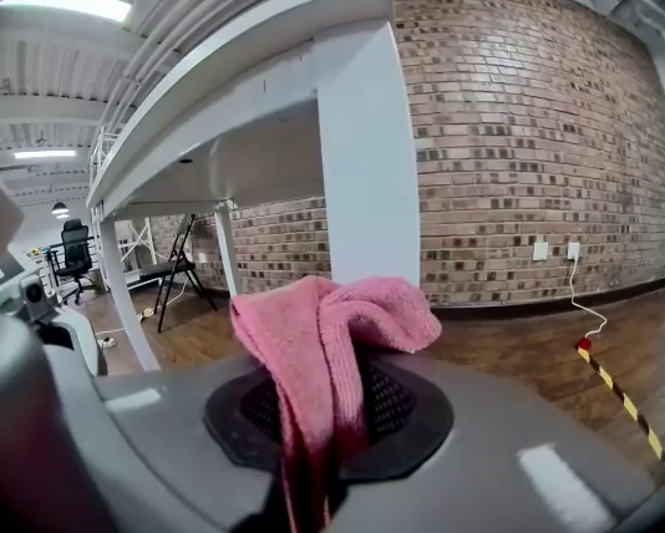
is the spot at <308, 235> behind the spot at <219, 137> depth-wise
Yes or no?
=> Yes.
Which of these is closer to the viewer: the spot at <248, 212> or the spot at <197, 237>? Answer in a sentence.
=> From the camera's viewpoint, the closer of the spot at <248, 212> and the spot at <197, 237> is the spot at <248, 212>.
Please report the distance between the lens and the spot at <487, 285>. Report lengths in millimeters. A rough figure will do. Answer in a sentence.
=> In camera coordinates, the spot at <487, 285> has a depth of 819 mm.
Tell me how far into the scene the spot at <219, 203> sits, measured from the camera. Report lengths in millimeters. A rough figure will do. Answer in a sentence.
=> In this image, the depth of the spot at <219, 203> is roughly 762 mm.
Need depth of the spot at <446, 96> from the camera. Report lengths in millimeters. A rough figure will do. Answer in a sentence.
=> The scene depth at the spot at <446, 96> is 619 mm.
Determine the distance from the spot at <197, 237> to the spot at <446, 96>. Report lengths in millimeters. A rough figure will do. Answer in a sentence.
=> The straight-line distance between the spot at <197, 237> and the spot at <446, 96> is 2053 mm.
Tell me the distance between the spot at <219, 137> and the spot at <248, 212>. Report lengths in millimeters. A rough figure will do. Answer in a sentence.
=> The estimated distance from the spot at <248, 212> to the spot at <219, 137> is 1193 mm.
